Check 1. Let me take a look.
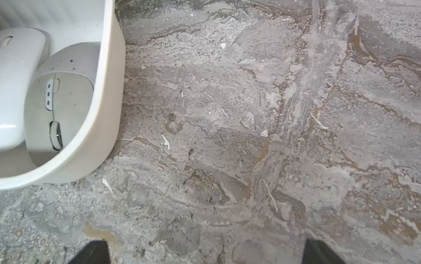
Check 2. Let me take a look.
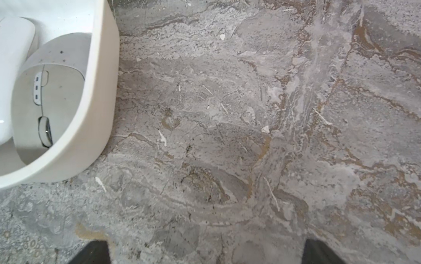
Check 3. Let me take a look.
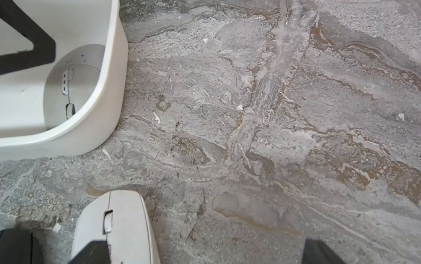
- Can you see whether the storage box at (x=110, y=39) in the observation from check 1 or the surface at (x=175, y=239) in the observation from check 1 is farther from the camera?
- the surface at (x=175, y=239) in the observation from check 1
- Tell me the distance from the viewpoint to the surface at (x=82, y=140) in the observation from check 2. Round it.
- 15 centimetres
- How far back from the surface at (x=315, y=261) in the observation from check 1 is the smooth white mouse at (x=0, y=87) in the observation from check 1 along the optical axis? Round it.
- 10 centimetres
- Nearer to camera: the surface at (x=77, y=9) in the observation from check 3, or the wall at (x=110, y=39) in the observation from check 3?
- the wall at (x=110, y=39) in the observation from check 3
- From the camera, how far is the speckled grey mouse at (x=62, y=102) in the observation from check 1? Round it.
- 18 centimetres
